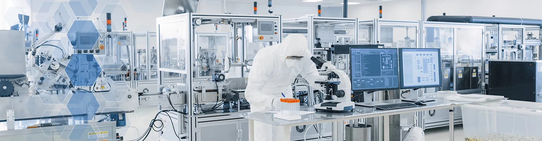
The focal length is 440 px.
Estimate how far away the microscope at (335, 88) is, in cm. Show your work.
Endpoints: (318, 57), (318, 110)
Actual span ~ 34.3 cm
Apparent span = 110 - 57 = 53 px
Depth = focal length * actual span / apparent span = 440 * 34.3 / 53 = 284.8 cm
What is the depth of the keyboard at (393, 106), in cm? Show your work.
Endpoints: (375, 108), (415, 104)
Actual span ~ 27.0 cm
Apparent span = sqrt((415 - 375)**2 + (108 - 104)**2) = 40 px
Depth = focal length * actual span / apparent span = 440 * 27.0 / 40 = 297.0 cm
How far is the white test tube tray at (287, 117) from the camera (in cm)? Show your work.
Endpoints: (273, 116), (301, 118)
Actual span ~ 16.0 cm
Apparent span = sqrt((301 - 273)**2 + (118 - 116)**2) = 28 px
Depth = focal length * actual span / apparent span = 440 * 16.0 / 28 = 251.4 cm
